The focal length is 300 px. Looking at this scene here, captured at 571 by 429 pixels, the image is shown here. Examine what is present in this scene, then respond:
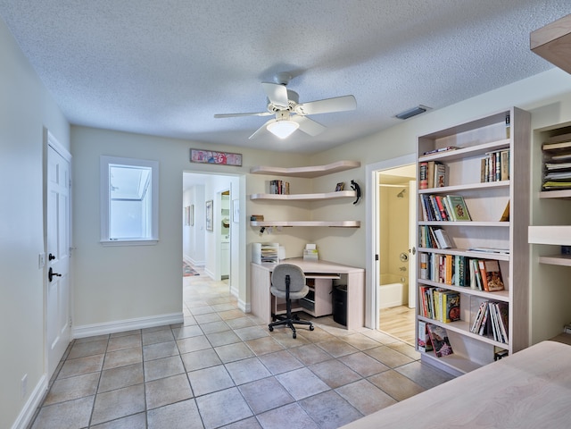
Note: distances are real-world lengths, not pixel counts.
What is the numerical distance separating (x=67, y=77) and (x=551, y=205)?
384 cm

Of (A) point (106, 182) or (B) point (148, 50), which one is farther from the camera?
(A) point (106, 182)

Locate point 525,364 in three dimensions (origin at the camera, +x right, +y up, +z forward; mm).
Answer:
(801, -500, 1006)

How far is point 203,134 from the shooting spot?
12.3 feet

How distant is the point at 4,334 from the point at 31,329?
0.50m

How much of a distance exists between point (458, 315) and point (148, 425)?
8.59ft

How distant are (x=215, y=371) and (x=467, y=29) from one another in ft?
10.3

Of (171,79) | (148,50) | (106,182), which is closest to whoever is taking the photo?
(148,50)

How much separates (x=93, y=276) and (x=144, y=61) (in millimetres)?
2677

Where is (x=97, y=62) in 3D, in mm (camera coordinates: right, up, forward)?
(-1296, 1050, 2076)

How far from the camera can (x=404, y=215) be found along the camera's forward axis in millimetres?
5012

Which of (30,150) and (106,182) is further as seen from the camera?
(106,182)

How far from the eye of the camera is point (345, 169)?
4156mm

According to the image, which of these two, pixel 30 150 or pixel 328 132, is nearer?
pixel 30 150

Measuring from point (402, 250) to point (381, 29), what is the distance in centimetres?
393

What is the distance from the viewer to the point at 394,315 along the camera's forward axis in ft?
14.2

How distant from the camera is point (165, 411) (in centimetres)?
216

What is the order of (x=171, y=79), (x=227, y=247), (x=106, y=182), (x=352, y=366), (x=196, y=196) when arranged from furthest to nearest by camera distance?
(x=196, y=196)
(x=227, y=247)
(x=106, y=182)
(x=352, y=366)
(x=171, y=79)

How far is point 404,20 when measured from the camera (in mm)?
1651

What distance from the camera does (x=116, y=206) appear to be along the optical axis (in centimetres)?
382

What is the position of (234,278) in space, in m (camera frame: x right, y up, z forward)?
(-0.91, -1.13, 5.34)

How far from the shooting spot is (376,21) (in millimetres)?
1662

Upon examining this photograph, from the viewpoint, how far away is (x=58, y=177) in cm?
288
